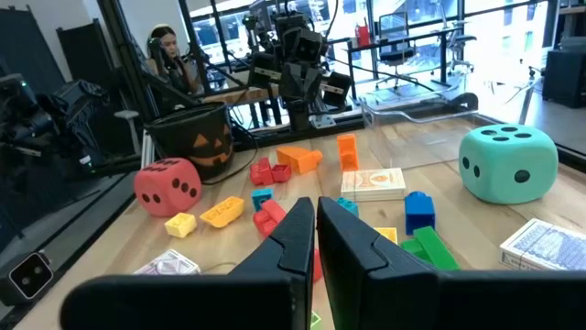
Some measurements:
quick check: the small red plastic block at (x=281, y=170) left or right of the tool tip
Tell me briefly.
Left, as far as I can tell.

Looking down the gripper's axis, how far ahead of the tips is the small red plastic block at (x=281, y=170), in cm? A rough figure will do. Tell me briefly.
41 cm forward.

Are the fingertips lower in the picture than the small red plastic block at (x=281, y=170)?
Yes.

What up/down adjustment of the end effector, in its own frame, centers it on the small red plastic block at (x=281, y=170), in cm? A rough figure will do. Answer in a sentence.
Shift 15 cm down.

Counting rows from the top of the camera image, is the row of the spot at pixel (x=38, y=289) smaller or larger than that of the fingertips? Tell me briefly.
The row number is larger for the spot at pixel (x=38, y=289).

